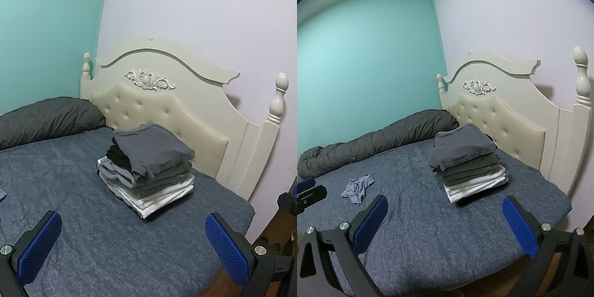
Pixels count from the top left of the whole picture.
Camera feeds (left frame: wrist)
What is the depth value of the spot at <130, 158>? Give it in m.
Maybe 0.461 meters.

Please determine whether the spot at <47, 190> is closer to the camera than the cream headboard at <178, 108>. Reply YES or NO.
YES

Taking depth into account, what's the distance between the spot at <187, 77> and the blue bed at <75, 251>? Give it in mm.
About 810 millimeters apart.

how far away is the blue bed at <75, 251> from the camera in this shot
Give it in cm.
41.2 centimeters.

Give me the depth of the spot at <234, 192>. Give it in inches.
Approximately 29.5 inches.

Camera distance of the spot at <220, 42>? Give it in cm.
That's 69.5 centimeters.

